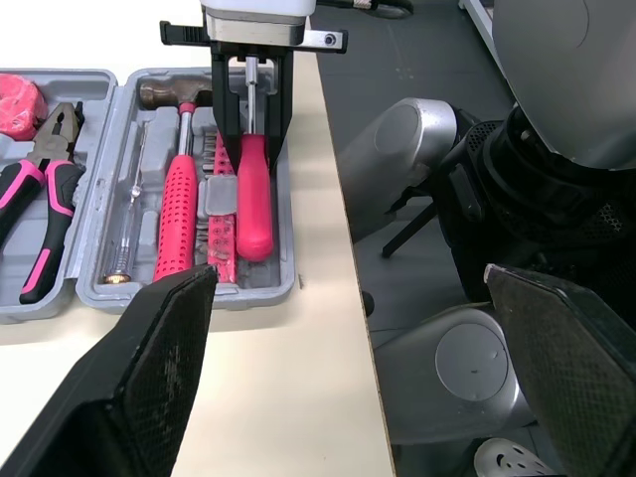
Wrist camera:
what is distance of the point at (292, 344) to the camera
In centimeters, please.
22 centimeters
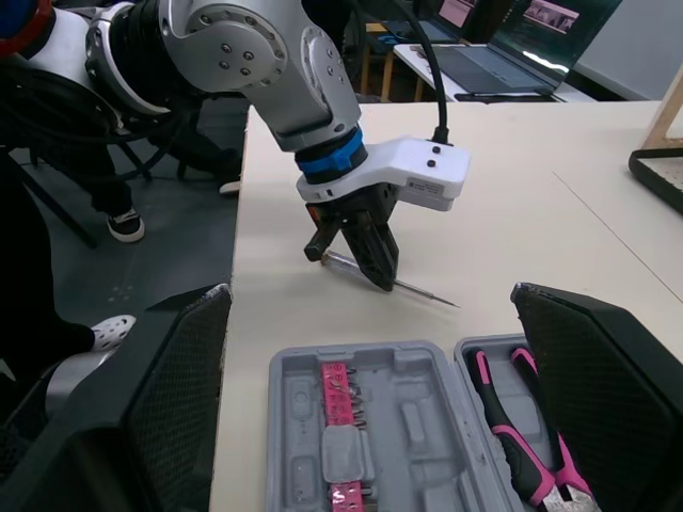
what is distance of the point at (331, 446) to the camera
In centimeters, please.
23 centimeters
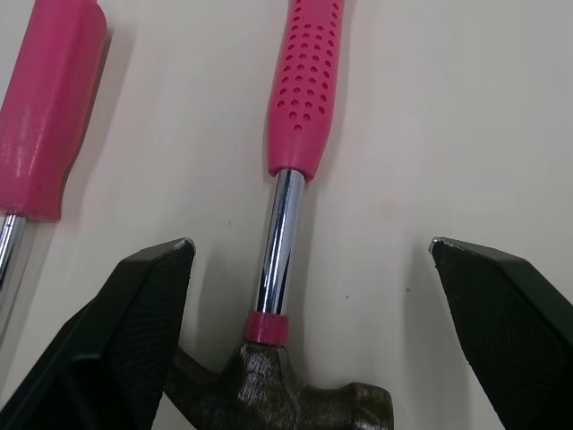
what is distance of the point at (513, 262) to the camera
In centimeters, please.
7 centimeters
